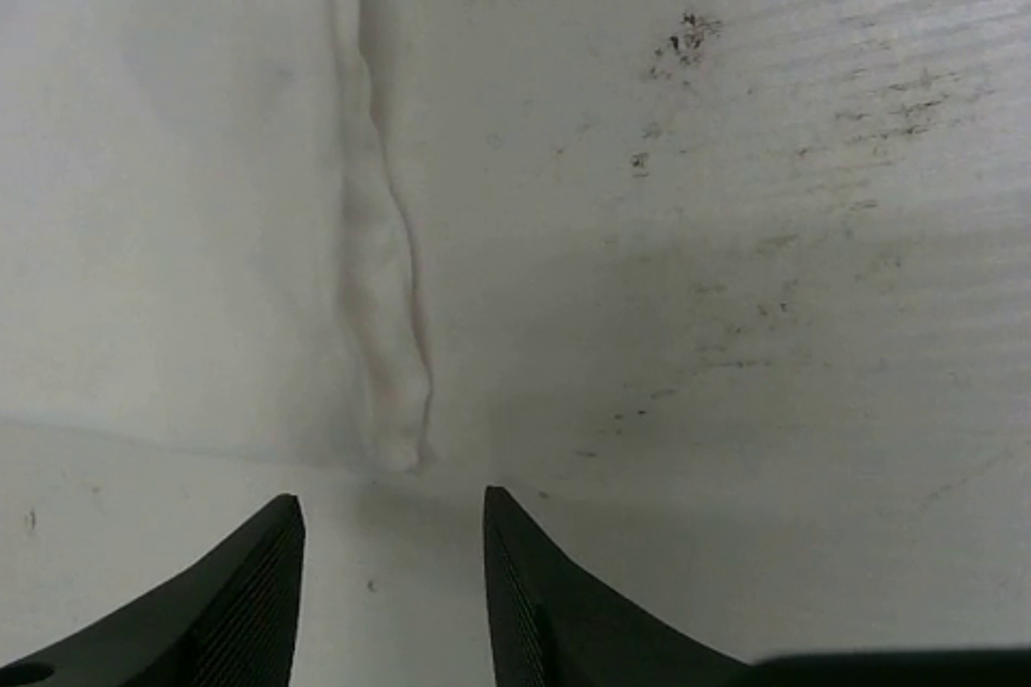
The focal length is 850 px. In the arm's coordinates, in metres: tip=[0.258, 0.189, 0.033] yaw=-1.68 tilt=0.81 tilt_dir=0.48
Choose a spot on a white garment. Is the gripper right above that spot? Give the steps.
White garment: at (59, 171)
Going straight down, the gripper lands at: (437, 483)
Gap right in the picture ~ -0.095 m
Gap up in the picture ~ 0.061 m
Picture right, in the arm's axes = (cos(yaw), sin(yaw)) = (cos(-1.68), sin(-1.68)) = (-0.109, -0.994)
Picture up, in the arm's axes = (-sin(yaw), cos(yaw)) = (0.994, -0.109)
Move = gap right * picture right + gap up * picture up = -0.095 * (-0.109, -0.994) + 0.061 * (0.994, -0.109) = (0.071, 0.088) m
New position = tip + move = (0.258, 0.189) + (0.071, 0.088) = (0.329, 0.277) m
Distance to move = sqrt(0.071**2 + 0.088**2) = 0.113 m
Lined up (within 0.02 m)? 0.113 >= 0.02, so no
